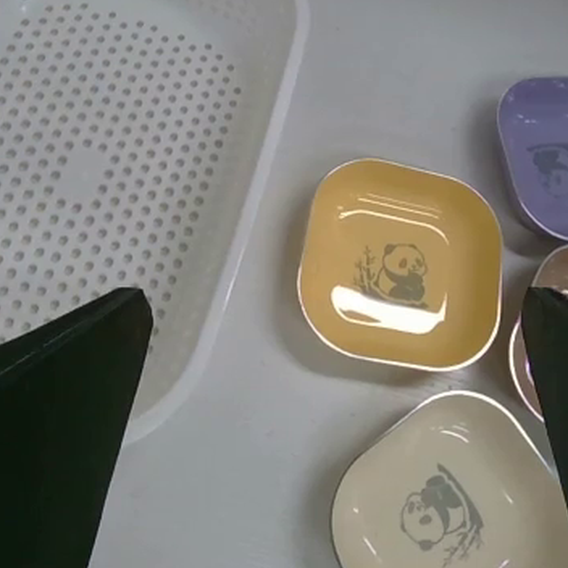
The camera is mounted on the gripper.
lateral correction for the cream plate at (447, 513): right
end effector lateral offset to the orange-yellow plate at (402, 247) (centimetres; use signs: + is left): -4.0
